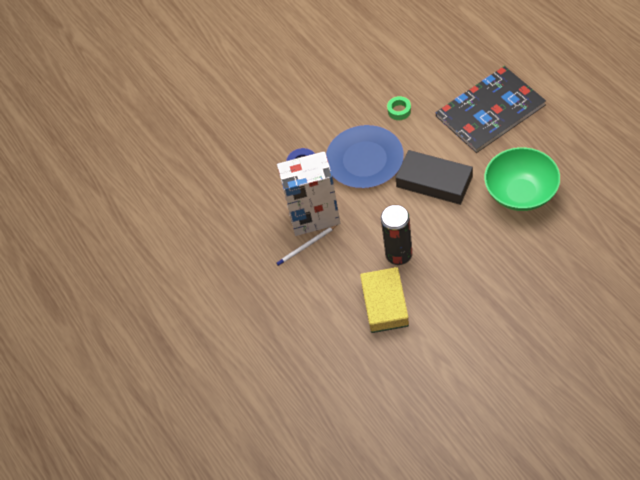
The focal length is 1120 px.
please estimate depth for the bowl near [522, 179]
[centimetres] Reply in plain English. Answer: The depth is 222 cm.
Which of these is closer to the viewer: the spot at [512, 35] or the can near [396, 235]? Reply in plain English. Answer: I'd say the can near [396, 235].
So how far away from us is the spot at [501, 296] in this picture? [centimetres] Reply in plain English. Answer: I'd estimate 209 cm.
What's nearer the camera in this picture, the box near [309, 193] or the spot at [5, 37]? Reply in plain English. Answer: The box near [309, 193] is nearer the lens.
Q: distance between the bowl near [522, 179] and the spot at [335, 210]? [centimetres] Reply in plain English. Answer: The distance is about 38 cm.
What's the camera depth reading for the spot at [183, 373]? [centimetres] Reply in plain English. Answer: Depth: 208 cm.
